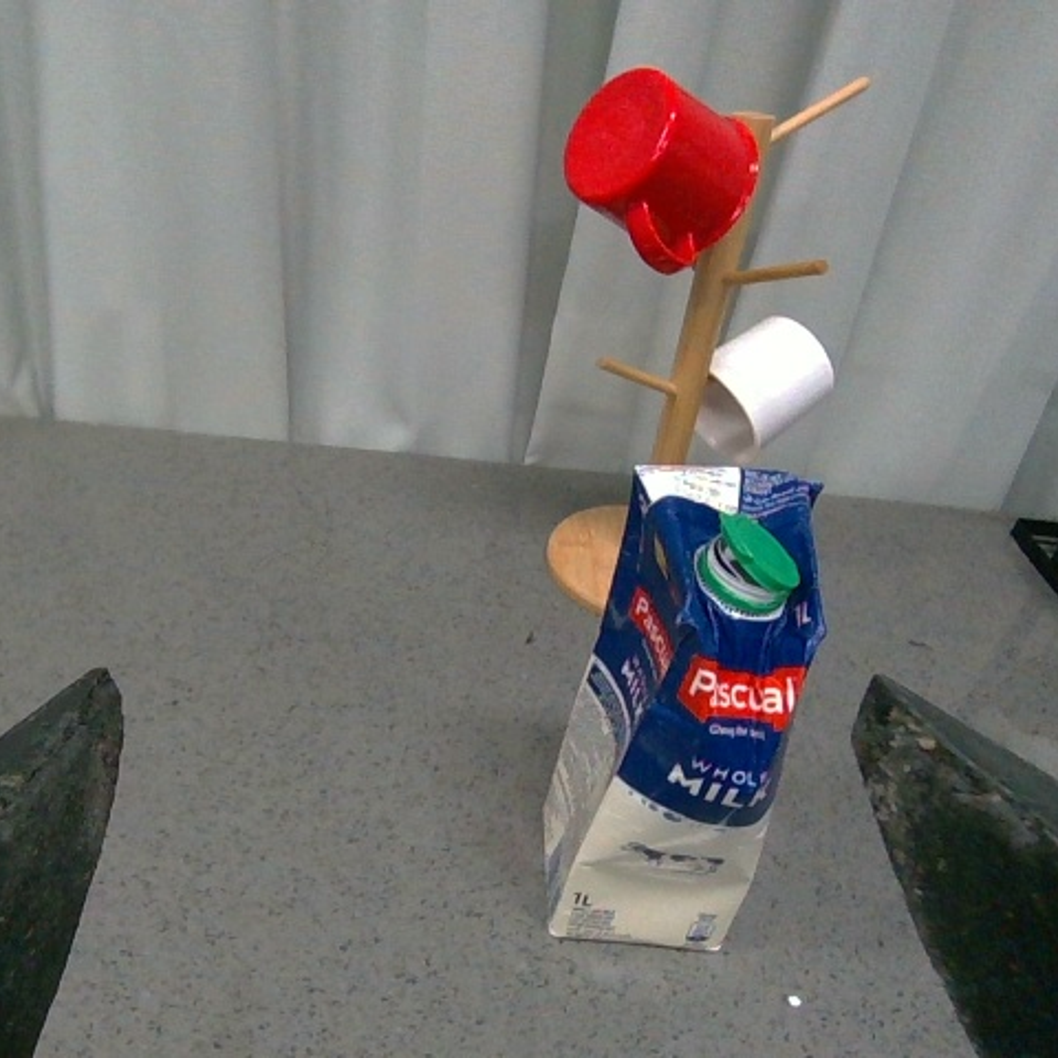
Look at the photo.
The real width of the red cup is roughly 92 mm.
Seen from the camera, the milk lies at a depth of 283 mm.
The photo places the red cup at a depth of 398 mm.
